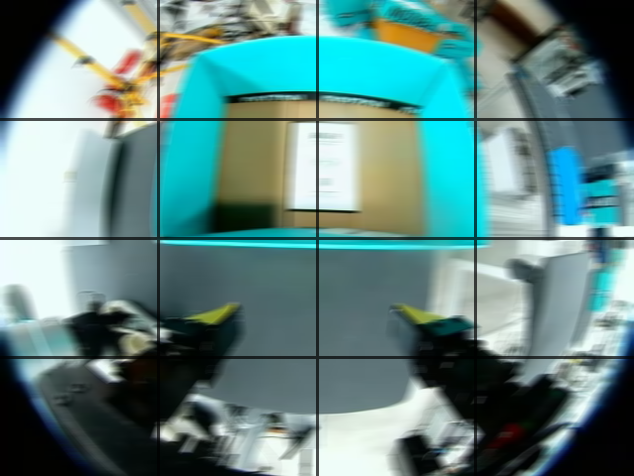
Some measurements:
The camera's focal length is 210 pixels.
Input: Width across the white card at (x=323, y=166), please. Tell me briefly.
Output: 4.5 in
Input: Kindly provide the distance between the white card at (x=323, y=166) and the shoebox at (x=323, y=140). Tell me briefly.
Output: About 2.0 in apart.
